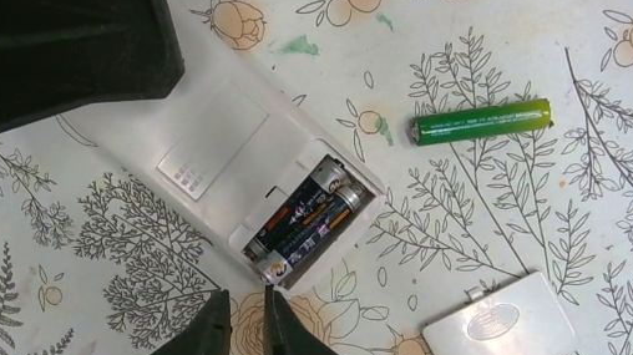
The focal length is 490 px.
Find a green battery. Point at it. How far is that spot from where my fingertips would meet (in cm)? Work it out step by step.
Where the fingertips would meet: at (246, 301), depth ~ 14.9 cm
Green battery: at (520, 117), depth ~ 16.0 cm
Ahead = object depth - fingertip depth = 16.0 - 14.9 = 1.1 cm
Right of the fingertips ~ 9.0 cm
Down from the fingertips ~ -5.9 cm
Distance = sqrt(ahead**2 + right**2 + down**2) = sqrt(1.1**2 + 9.0**2 + (-5.9)**2) = 10.8 cm
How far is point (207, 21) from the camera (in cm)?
17.1
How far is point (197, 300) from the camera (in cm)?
19.2
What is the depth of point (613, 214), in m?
0.173
